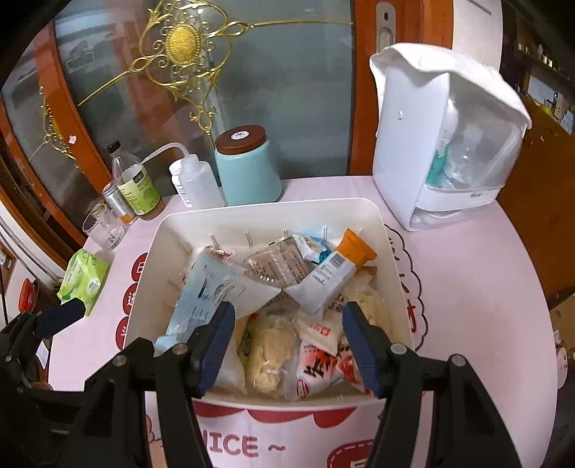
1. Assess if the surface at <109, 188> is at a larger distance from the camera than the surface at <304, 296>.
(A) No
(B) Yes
(B) Yes
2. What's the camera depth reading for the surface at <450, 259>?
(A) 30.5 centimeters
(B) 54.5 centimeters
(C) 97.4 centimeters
(A) 30.5 centimeters
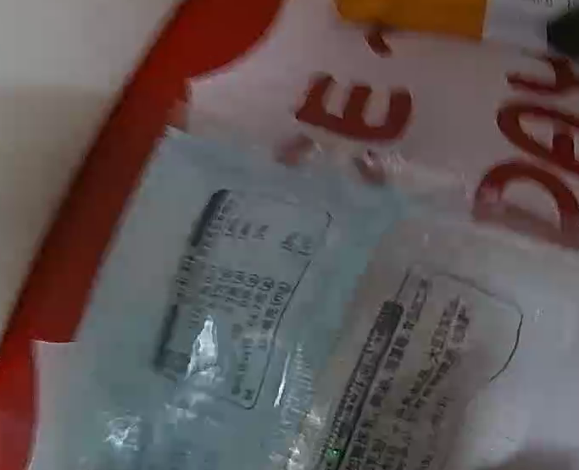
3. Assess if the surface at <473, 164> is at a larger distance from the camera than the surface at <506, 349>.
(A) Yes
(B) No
(A) Yes
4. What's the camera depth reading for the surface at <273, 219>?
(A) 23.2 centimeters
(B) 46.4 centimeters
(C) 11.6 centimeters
(C) 11.6 centimeters
